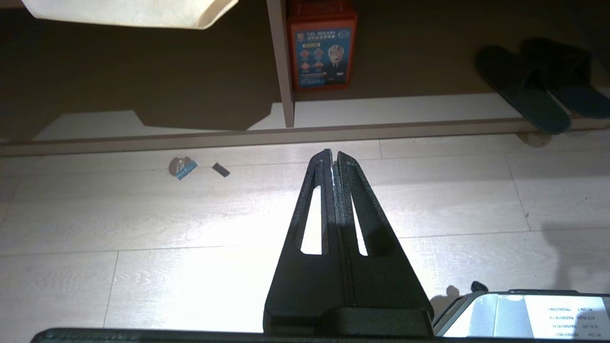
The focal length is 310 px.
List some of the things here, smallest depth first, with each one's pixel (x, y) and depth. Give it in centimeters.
red plastic case: [322, 33], 61.8 cm
dark green slipper: [522, 83], 69.8 cm
dark green slipper: [568, 67], 71.7 cm

